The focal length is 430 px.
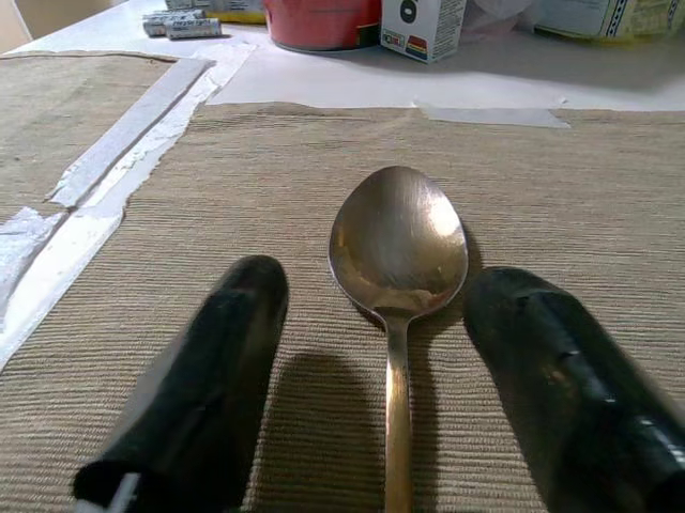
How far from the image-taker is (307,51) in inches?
12.27

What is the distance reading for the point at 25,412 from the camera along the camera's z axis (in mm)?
97

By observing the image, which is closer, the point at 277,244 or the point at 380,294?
the point at 380,294

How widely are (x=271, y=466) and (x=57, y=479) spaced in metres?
0.042

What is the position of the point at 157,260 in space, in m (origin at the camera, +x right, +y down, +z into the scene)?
(-0.058, 0.003, 0.136)

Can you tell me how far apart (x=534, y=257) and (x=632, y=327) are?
0.033m

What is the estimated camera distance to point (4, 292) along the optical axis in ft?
0.419

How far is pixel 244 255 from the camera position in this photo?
13.6 centimetres

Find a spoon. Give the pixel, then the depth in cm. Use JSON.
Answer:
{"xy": [398, 258], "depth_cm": 12.6}

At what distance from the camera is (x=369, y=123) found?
0.210 m

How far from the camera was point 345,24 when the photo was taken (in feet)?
0.978

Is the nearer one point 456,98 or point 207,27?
point 456,98

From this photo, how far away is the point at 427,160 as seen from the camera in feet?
0.590

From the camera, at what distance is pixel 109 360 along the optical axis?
0.107 metres

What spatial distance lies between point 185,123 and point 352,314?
0.503 ft

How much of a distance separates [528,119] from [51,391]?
0.713 feet

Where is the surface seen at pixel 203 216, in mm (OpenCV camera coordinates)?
(-49, -13, 154)

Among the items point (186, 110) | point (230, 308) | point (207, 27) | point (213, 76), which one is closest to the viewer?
point (230, 308)
